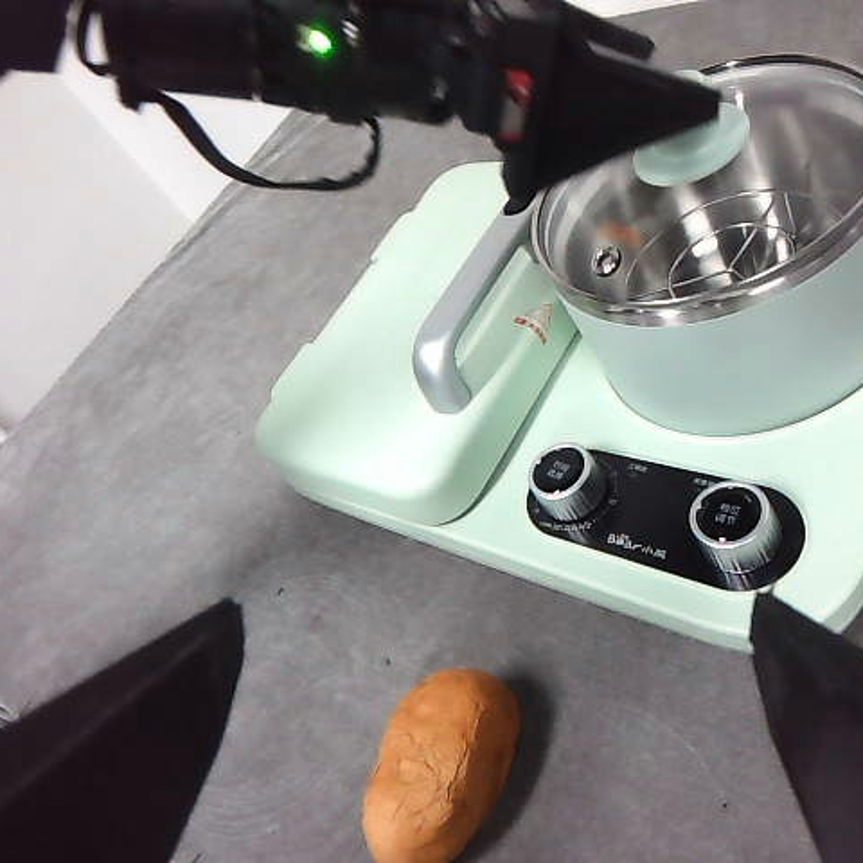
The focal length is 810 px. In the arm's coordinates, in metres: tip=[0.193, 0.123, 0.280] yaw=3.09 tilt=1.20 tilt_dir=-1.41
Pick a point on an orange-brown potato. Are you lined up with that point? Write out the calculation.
Orange-brown potato: pixel (441, 765)
Where the gripper would land, going straight down: below the image
Gap right in the image ≈ -0.137 m
Gap up in the image ≈ 0.080 m
Image right, in the arm's axes = (cos(yaw), sin(yaw)) = (cos(3.09), sin(3.09)) = (-0.999, 0.052)
Image up, in the arm's axes = (-sin(yaw), cos(yaw)) = (-0.052, -0.999)
Move = gap right × image right + gap up × image up = -0.137 × (-0.999, 0.052) + 0.080 × (-0.052, -0.999) = (0.133, -0.087) m
Target = tip + move = (0.193, 0.123) + (0.133, -0.087) = (0.326, 0.036) m
Distance to move = √(0.133² + (-0.087)²) = 0.159 m
Lined up (within 0.02 m)? 0.159 ≥ 0.02, so no
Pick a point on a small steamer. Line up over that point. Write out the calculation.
Small steamer: pixel (752, 344)
Where the gripper would land, going straight down: below the image
Gap right in the image ≈ 0.043 m
Gap up in the image ≈ 0.188 m
Image right, in the arm's axes = (cos(yaw), sin(yaw)) = (cos(3.09), sin(3.09)) = (-0.999, 0.052)
Image up, in the arm's axes = (-sin(yaw), cos(yaw)) = (-0.052, -0.999)
Move = gap right × image right + gap up × image up = 0.043 × (-0.999, 0.052) + 0.188 × (-0.052, -0.999) = (-0.053, -0.186) m
Target = tip + move = (0.193, 0.123) + (-0.053, -0.186) = (0.140, -0.063) m
Distance to move = √((-0.053)² + (-0.186)²) = 0.193 m
Lined up already (within 0.02 m)? 0.193 ≥ 0.02, so no
